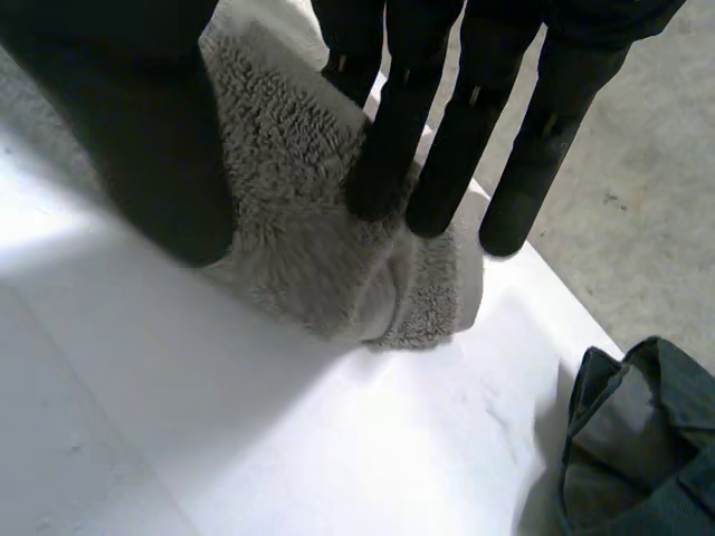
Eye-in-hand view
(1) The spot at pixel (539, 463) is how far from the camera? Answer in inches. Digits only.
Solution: 9.1
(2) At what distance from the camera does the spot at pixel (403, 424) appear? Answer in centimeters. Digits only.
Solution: 17.9
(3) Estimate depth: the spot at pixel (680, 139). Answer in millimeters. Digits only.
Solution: 478
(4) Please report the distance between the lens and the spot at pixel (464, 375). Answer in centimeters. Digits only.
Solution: 23.4
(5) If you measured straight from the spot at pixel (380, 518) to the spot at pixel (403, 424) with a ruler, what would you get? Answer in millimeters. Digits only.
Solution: 41
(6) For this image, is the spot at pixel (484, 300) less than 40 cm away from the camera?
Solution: Yes.
